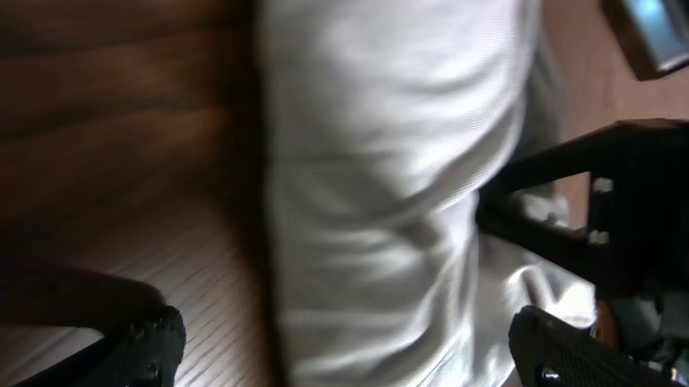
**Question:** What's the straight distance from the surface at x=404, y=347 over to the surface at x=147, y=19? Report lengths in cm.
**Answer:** 12.8

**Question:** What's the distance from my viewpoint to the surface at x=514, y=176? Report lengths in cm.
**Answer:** 16.2

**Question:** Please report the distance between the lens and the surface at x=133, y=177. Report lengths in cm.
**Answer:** 9.2

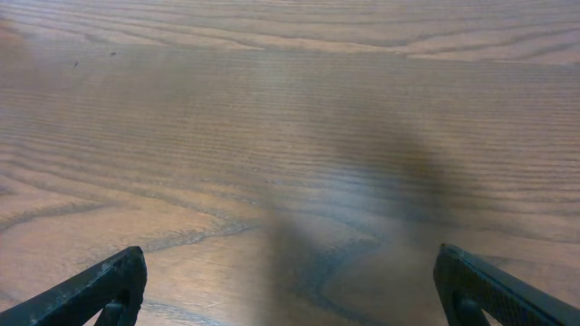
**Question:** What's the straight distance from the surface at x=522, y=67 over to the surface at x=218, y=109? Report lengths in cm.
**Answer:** 27.3

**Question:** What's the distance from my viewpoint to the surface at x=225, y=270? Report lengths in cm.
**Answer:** 18.6

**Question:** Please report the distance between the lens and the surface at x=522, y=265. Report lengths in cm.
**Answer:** 17.7

